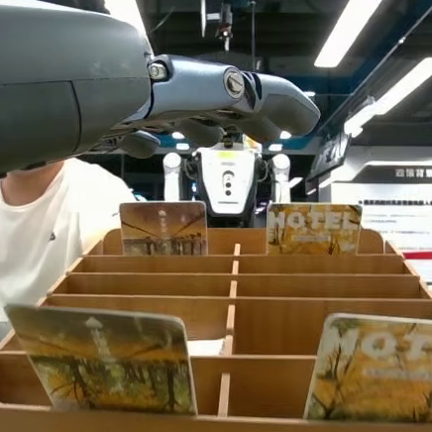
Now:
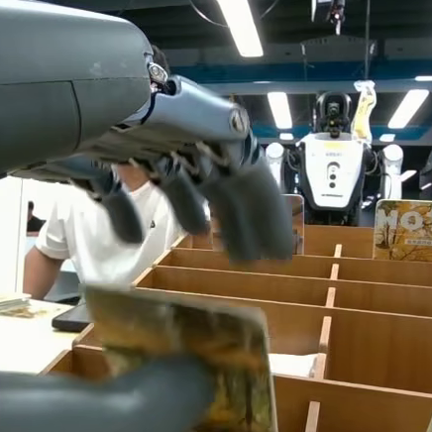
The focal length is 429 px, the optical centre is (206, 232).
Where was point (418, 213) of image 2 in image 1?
[301, 213]
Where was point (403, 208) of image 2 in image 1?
[289, 210]
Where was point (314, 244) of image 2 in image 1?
[216, 244]
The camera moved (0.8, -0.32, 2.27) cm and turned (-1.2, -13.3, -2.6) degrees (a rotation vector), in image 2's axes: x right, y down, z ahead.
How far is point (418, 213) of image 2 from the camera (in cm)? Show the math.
Match in image 1: (301, 213)
Lens distortion: small
With the camera's turn undone = (301, 213) rotated by (1.2, 13.3, 2.6) degrees = (414, 209)
Parallax in x = 414 − 418 = -4 px, too small to triangulate
Estimated depth ≈ 22.1 cm
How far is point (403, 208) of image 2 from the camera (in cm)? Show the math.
Match in image 1: (289, 210)
Lens distortion: small
With the camera's turn undone = (289, 210) rotated by (1.2, 13.3, 2.6) degrees = (401, 205)
Parallax in y = 205 − 208 = -3 px, too small to triangulate
Estimated depth ≈ 22.2 cm
